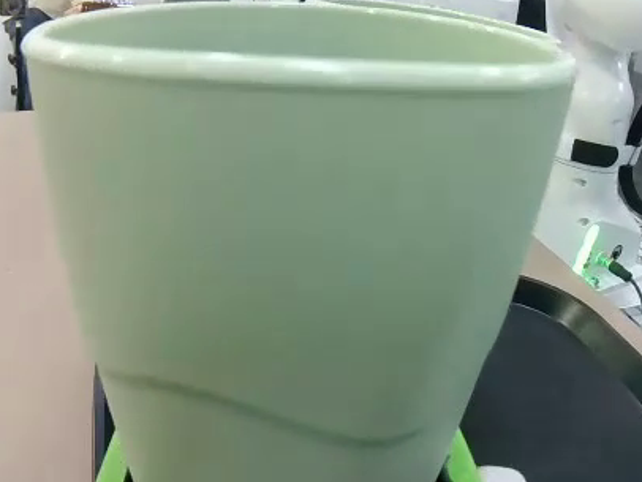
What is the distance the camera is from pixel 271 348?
6.4cm

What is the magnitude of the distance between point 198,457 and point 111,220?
38 millimetres

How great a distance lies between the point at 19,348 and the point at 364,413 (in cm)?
22.9

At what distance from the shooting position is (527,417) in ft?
0.795

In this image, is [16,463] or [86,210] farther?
[16,463]

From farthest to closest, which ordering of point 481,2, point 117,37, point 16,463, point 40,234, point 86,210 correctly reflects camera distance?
point 481,2
point 40,234
point 16,463
point 117,37
point 86,210

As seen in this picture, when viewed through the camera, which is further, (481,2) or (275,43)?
(481,2)

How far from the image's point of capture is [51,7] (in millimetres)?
1876

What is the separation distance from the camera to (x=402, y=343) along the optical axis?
67 mm

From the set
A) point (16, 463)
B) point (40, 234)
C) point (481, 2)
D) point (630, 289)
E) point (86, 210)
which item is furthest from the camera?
point (481, 2)

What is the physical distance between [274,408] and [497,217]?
0.036 meters

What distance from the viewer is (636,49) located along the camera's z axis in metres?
0.515

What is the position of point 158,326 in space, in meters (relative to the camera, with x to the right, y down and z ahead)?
(-0.019, 0.010, 0.065)

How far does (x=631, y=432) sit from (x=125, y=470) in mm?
233

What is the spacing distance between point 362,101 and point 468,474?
90mm

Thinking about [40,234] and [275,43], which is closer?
[275,43]

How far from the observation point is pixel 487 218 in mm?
62

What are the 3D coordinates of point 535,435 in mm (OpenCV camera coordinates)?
(95, 85, 232)

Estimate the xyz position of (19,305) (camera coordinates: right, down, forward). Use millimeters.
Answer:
(-160, 35, 276)

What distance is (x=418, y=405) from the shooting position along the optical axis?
77 mm

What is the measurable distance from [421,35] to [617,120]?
572 mm

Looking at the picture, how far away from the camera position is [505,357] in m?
0.283

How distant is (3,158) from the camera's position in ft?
1.523
